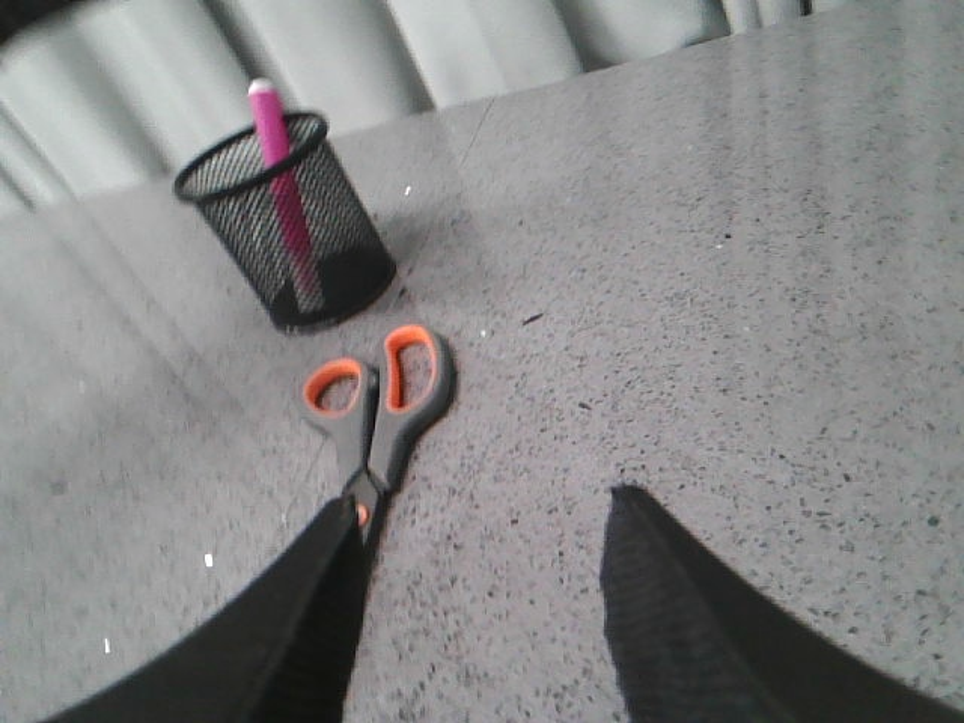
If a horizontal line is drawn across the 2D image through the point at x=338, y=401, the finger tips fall below it.
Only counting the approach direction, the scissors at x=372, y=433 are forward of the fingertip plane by 198 millimeters.
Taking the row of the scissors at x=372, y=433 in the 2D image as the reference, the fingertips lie below it.
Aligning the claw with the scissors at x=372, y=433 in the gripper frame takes 49 millimeters left and 82 millimeters down.
